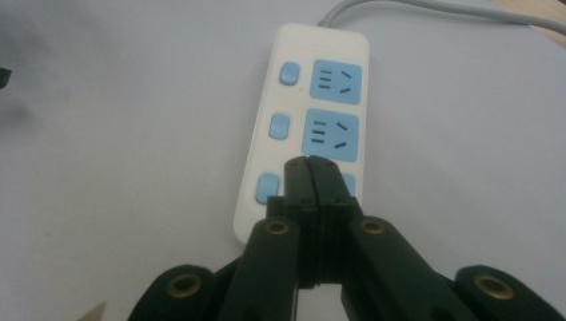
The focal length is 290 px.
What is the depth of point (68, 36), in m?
0.242
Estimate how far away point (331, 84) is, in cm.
20.1
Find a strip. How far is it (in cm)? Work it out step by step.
Pixel: (314, 99)
Edge pixels: (253, 127), (364, 152)
Size in pixels = √((364 - 253)² + (152 - 127)²) = 114 px
Physical size ≈ 7.2 cm
Depth = focal length · physical size / size in pixels = 290 · 7.2 / 114 = 18.3 cm
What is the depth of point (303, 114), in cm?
19.1
